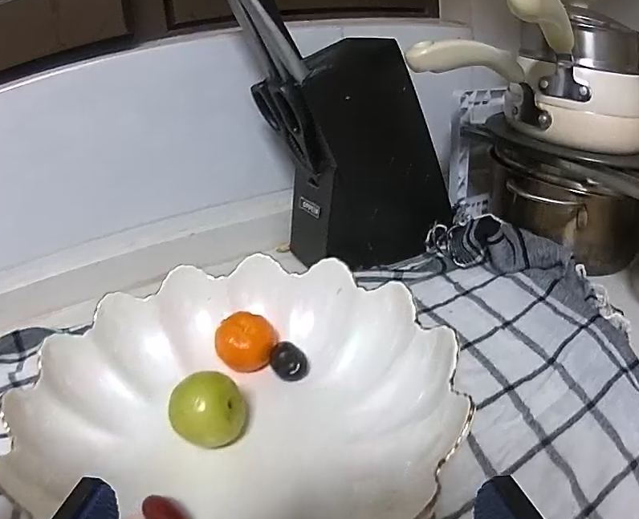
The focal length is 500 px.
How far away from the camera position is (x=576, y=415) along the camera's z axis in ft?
1.015

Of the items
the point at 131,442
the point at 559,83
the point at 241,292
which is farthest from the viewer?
the point at 559,83

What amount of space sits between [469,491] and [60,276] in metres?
0.441

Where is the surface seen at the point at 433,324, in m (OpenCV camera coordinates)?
(0.100, 0.055, 0.424)

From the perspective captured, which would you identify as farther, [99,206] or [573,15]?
[99,206]

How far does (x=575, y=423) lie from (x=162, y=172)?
1.474 feet

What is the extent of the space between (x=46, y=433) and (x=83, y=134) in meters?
0.305

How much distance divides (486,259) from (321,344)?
0.229 metres

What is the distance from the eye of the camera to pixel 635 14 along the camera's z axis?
1.444ft

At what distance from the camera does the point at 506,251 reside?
489mm

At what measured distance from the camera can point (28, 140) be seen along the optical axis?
0.426 metres

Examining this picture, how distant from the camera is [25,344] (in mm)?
415

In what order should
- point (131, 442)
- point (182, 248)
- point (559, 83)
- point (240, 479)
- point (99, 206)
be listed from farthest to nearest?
1. point (182, 248)
2. point (99, 206)
3. point (559, 83)
4. point (131, 442)
5. point (240, 479)

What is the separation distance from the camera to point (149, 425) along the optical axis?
32.3 cm

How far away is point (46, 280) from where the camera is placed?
1.547 ft

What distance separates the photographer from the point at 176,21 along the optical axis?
499 mm

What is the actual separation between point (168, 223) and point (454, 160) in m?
0.337

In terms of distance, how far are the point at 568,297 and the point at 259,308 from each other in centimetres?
28.6

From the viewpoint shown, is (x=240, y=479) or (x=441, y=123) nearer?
(x=240, y=479)

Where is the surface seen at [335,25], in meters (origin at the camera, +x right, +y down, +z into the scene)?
(0.020, -0.272, 0.527)

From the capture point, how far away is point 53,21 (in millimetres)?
408

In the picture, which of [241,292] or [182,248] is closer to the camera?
[241,292]

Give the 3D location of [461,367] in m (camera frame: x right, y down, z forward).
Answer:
(0.112, 0.082, 0.369)
